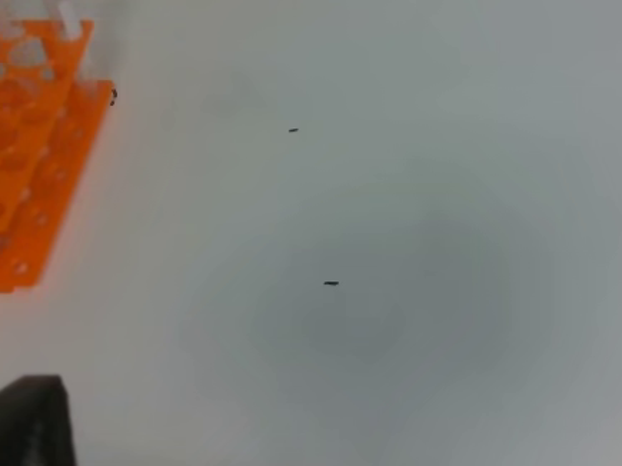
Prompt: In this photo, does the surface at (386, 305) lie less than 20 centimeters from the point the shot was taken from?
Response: No

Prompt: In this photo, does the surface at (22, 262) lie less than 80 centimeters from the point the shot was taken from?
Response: Yes

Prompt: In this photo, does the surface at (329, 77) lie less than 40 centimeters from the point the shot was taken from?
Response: No

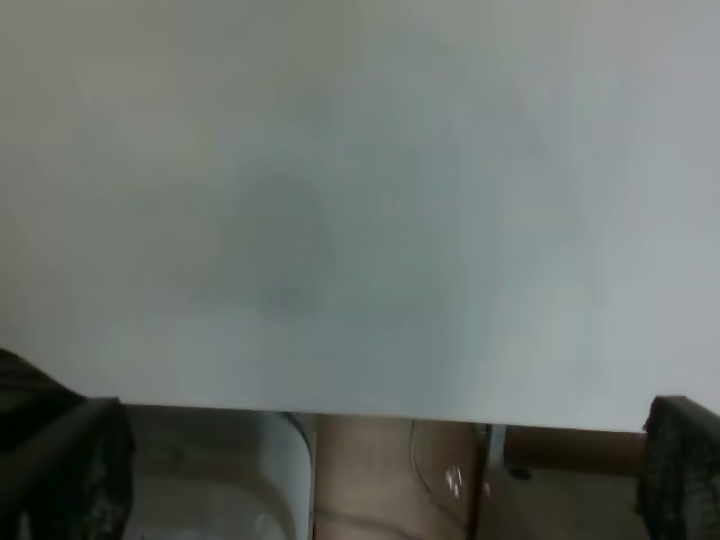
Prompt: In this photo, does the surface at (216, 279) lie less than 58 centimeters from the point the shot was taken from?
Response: Yes

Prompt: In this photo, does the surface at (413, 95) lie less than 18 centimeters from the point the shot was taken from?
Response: No

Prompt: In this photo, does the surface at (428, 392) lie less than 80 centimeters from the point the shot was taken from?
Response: Yes

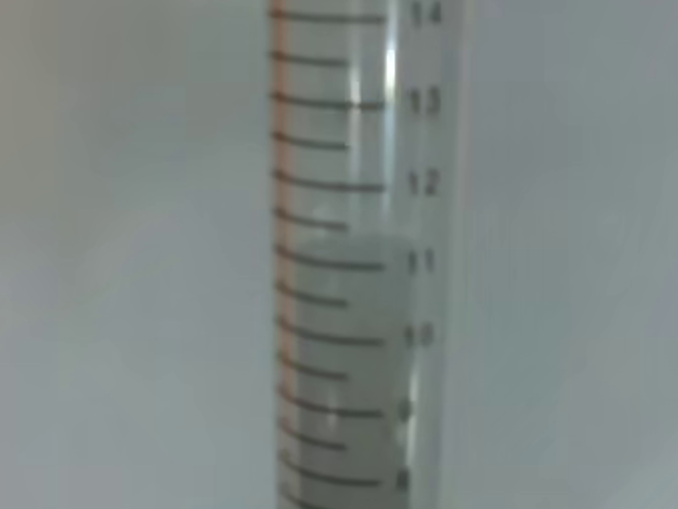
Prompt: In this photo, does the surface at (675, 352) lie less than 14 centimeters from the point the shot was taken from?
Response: No

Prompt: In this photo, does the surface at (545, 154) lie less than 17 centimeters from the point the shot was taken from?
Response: No

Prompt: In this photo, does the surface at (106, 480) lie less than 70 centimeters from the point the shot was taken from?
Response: Yes

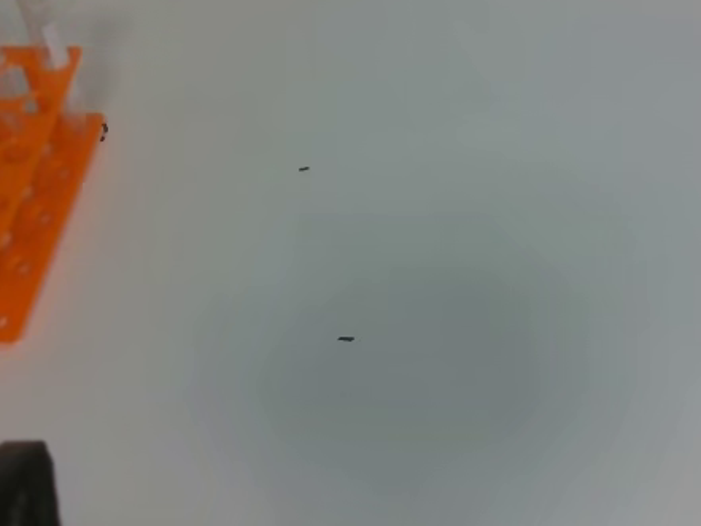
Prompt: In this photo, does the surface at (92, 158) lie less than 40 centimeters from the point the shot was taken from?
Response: No

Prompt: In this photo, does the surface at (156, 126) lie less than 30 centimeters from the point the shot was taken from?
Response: No

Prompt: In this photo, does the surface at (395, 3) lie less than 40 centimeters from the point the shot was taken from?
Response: No

